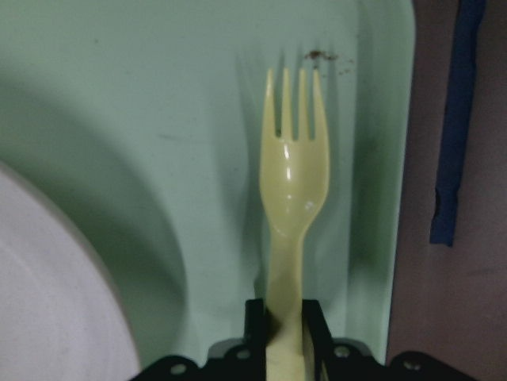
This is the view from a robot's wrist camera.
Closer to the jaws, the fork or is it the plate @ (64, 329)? fork
